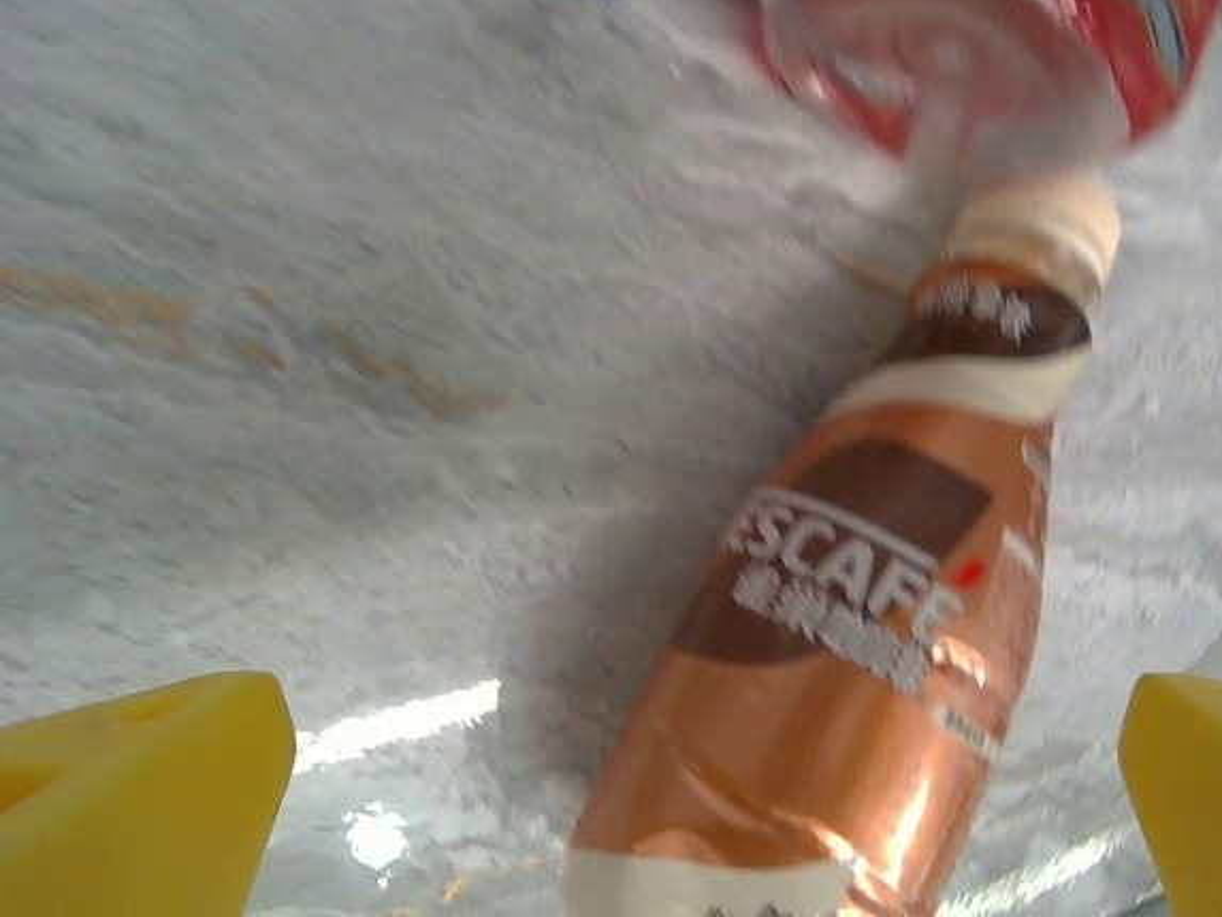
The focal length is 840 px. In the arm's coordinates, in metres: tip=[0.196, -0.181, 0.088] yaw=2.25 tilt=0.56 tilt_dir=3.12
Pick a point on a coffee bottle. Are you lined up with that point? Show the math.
Coffee bottle: pixel (854, 640)
Going straight down, the gripper lands at: (559, 576)
Error right in the picture ≈ 0.034 m
Error up in the picture ≈ -0.002 m
Picture right, in the arm's axes = (cos(yaw), sin(yaw)) = (cos(2.25), sin(2.25)) = (-0.628, 0.778)
Picture up, in the arm's axes = (-sin(yaw), cos(yaw)) = (-0.778, -0.628)
Move = error right · picture right + error up · picture up = 0.034 · (-0.628, 0.778) + (-0.002) · (-0.778, -0.628) = (-0.020, 0.028) m
Goal = tip + move = (0.196, -0.181) + (-0.020, 0.028) = (0.176, -0.153) m
Distance to move = √((-0.020)² + 0.028²) = 0.034 m
Lined up (within 0.02 m)? 0.034 ≥ 0.02, so no
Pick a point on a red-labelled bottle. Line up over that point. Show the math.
Red-labelled bottle: pixel (1003, 3)
Going straight down, the gripper lands at: (559, 576)
Error right in the picture ≈ 0.055 m
Error up in the picture ≈ 0.095 m
Picture right, in the arm's axes = (cos(yaw), sin(yaw)) = (cos(2.25), sin(2.25)) = (-0.628, 0.778)
Picture up, in the arm's axes = (-sin(yaw), cos(yaw)) = (-0.778, -0.628)
Move = error right · picture right + error up · picture up = 0.055 · (-0.628, 0.778) + 0.095 · (-0.778, -0.628) = (-0.108, -0.017) m
Goal = tip + move = (0.196, -0.181) + (-0.108, -0.017) = (0.088, -0.198) m
Distance to move = √((-0.108)² + (-0.017)²) = 0.109 m
Already lined up (within 0.02 m)? 0.109 ≥ 0.02, so no
